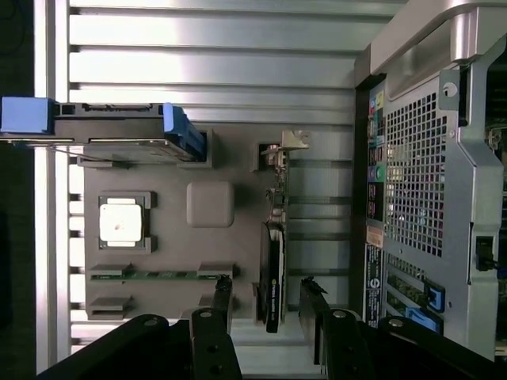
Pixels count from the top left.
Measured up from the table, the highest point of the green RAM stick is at 3.2 centimetres.
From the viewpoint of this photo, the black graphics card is 26.1 centimetres away.
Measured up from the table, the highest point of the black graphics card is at 8.2 centimetres.
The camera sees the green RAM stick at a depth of 31.9 centimetres.
